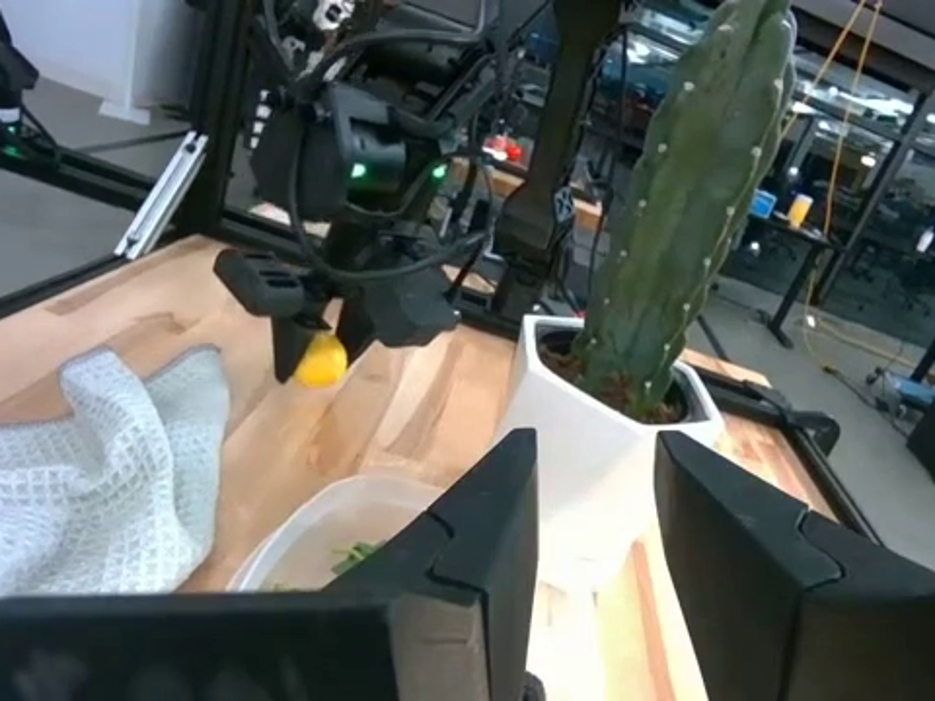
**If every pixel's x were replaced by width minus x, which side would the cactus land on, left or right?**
Left.

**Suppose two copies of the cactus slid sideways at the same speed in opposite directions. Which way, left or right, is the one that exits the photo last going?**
Left.

